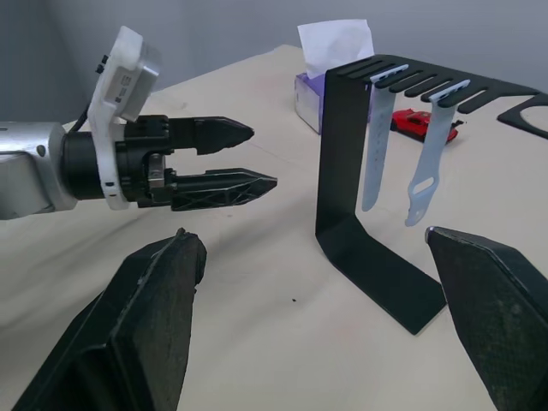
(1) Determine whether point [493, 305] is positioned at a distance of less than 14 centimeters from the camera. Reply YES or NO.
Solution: YES
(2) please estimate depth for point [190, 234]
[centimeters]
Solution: I'd estimate 9.7 centimeters.
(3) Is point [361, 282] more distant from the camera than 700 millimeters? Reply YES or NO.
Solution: NO
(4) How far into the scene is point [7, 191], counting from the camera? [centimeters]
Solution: The depth is 20.3 centimeters.
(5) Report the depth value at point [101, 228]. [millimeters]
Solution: Its depth is about 356 millimeters.
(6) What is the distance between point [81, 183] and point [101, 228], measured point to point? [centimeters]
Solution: 14.2 centimeters or so.
